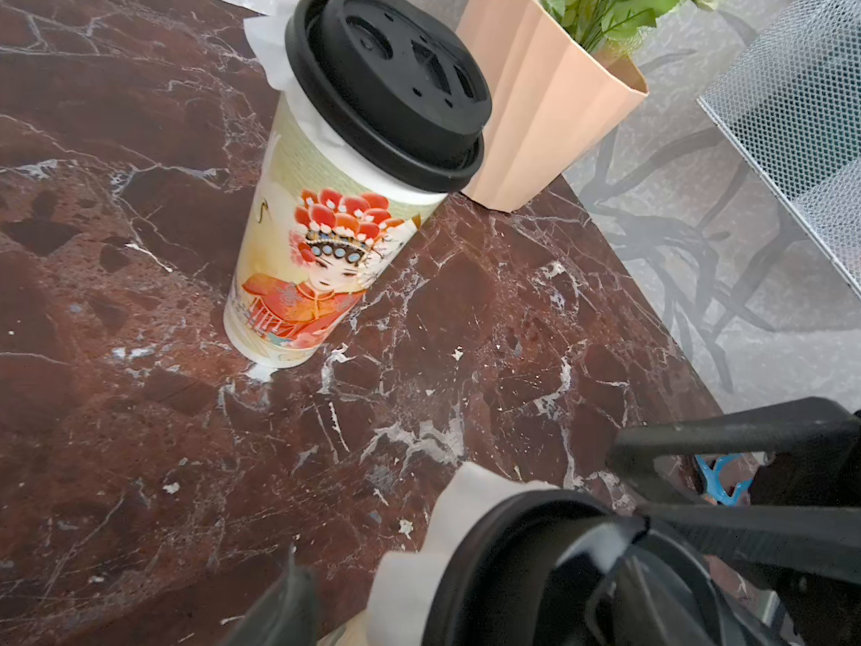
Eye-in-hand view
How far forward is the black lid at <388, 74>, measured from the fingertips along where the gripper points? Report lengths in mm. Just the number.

120

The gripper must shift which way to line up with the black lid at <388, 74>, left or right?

left

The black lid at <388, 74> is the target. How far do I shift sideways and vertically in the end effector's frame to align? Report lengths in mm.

25 to the left, 89 up

